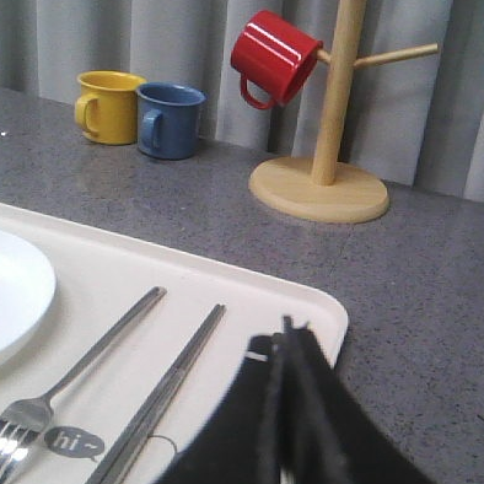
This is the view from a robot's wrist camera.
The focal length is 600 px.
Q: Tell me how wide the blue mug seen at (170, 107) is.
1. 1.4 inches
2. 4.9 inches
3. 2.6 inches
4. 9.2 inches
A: 3
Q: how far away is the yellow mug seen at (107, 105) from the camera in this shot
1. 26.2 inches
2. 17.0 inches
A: 1
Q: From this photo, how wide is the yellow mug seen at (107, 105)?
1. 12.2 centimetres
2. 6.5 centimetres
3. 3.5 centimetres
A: 2
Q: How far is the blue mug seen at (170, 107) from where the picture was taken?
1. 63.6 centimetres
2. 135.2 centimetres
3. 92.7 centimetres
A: 1
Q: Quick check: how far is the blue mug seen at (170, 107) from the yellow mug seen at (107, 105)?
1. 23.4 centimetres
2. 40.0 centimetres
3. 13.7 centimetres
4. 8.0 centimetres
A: 4
